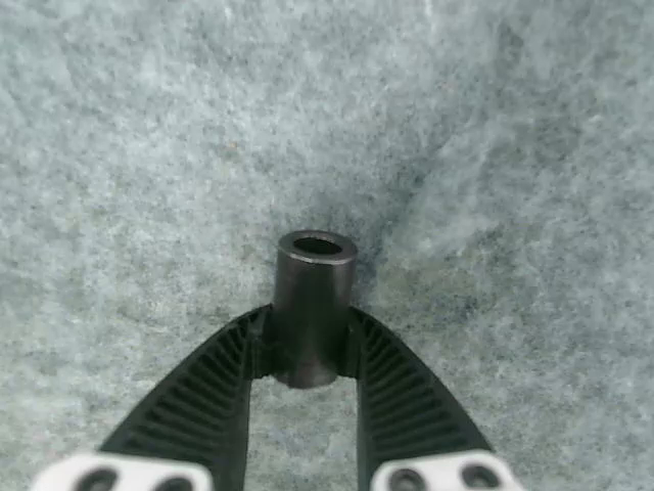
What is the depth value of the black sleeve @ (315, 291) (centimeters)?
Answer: 10.0
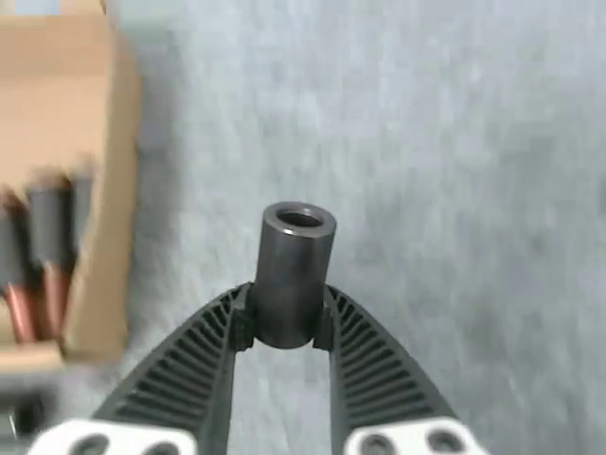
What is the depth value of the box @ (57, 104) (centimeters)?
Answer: 22.6
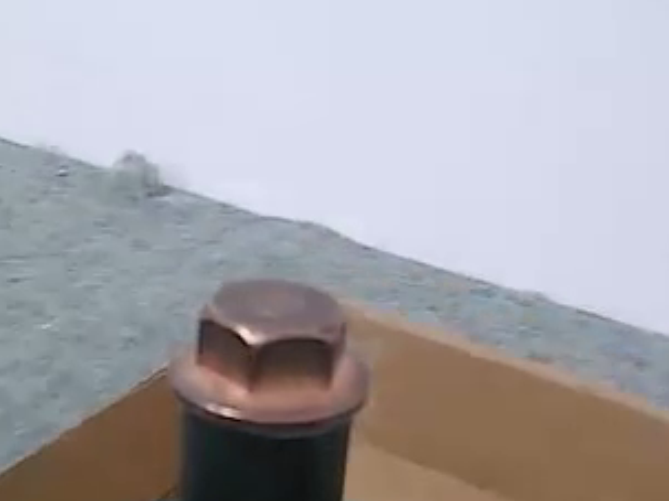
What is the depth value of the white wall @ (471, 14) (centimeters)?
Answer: 38.7
